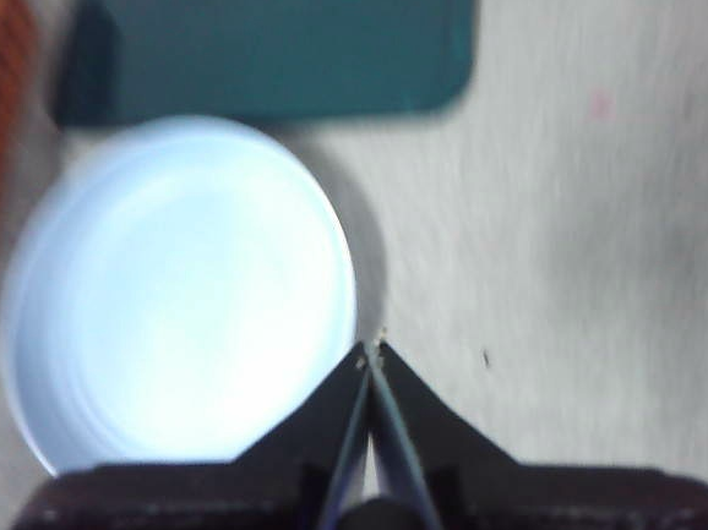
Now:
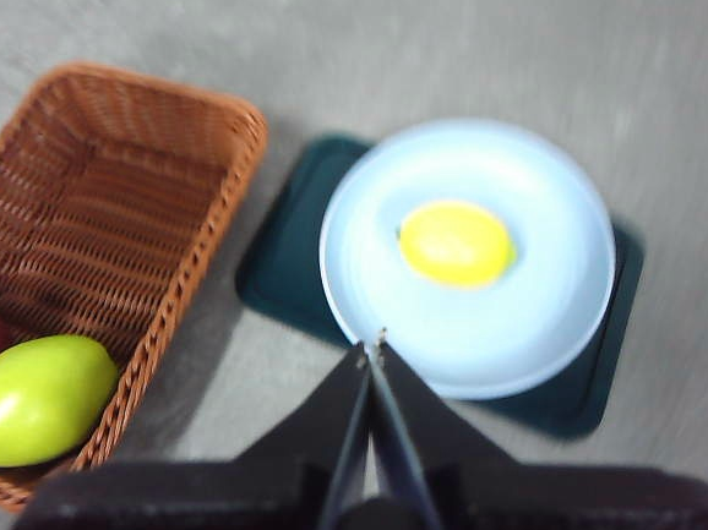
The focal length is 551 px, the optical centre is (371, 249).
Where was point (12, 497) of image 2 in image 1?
out of view
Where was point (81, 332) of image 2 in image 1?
out of view
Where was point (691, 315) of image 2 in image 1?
out of view
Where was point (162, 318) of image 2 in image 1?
out of view
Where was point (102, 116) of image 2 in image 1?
out of view
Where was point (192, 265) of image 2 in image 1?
out of view
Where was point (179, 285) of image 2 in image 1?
out of view
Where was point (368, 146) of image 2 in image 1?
out of view
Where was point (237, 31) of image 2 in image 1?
out of view
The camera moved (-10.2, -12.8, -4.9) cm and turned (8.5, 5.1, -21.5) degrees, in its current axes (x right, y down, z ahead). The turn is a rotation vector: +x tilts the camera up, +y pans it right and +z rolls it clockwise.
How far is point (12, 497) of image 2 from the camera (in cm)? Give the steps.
Same point in image 1: out of view, so can't triangulate
Depth by eye ~ 29.6 cm
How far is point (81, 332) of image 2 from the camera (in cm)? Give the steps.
Same point in image 1: out of view, so can't triangulate
Depth by eye ~ 38.7 cm
